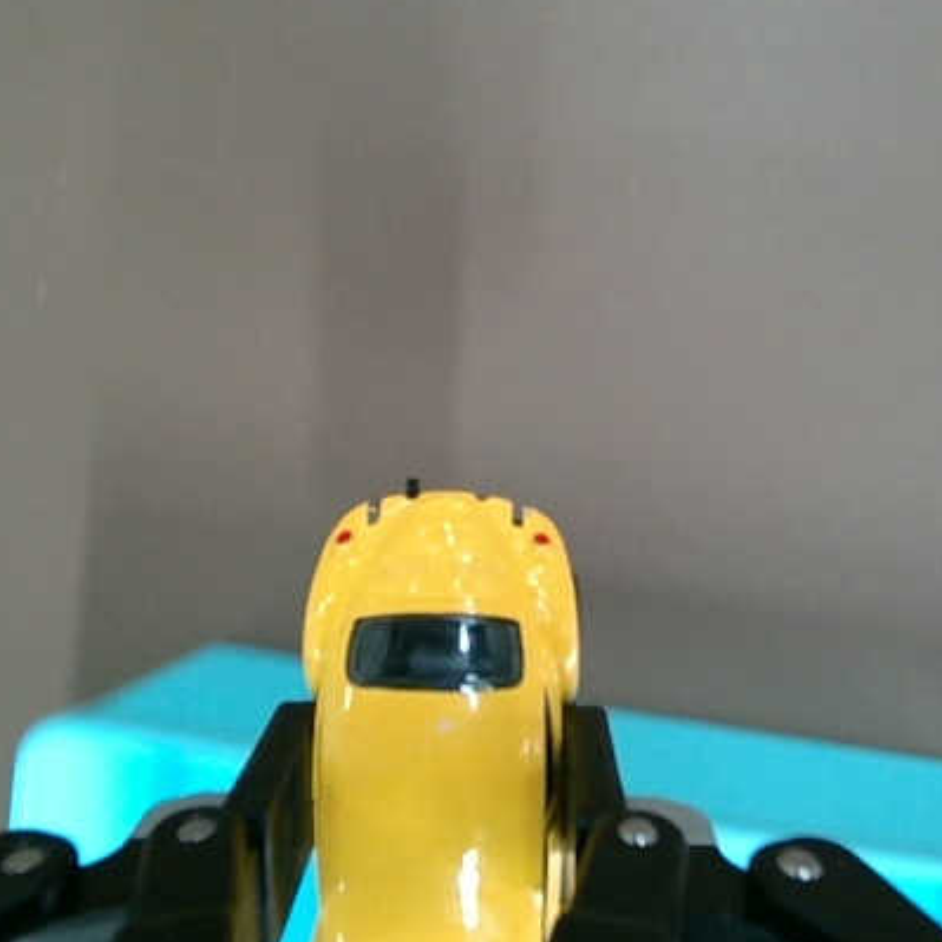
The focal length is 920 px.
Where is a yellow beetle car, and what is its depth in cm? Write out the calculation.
Position in the image: (440, 645)
Endpoints: (315, 736), (560, 736)
Size in pixels = 560 - 315 = 245 px
Physical size ≈ 3.8 cm
Depth = focal length * physical size / size in pixels = 920 * 3.8 / 245 = 14.3 cm
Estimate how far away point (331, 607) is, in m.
0.15
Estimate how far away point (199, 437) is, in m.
0.33
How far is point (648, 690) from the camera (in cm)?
33.4
